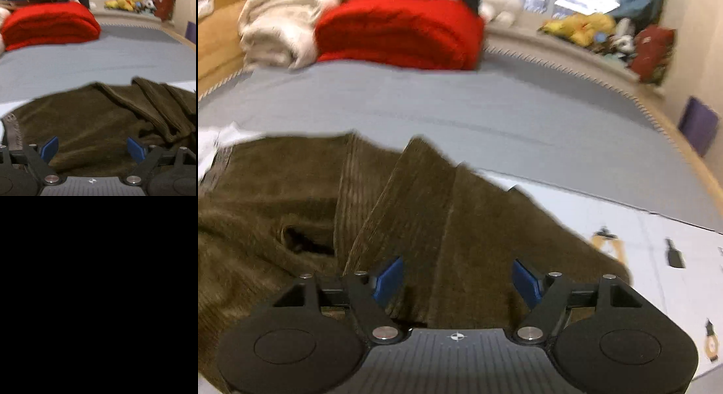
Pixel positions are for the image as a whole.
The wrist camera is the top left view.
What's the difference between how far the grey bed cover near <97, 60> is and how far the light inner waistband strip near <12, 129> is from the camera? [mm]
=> 299 millimetres
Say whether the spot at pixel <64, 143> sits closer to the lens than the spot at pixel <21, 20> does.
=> yes
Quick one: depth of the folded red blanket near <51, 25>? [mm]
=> 584 millimetres
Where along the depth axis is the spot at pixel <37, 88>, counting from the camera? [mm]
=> 417 millimetres
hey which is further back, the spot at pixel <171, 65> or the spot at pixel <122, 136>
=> the spot at pixel <171, 65>
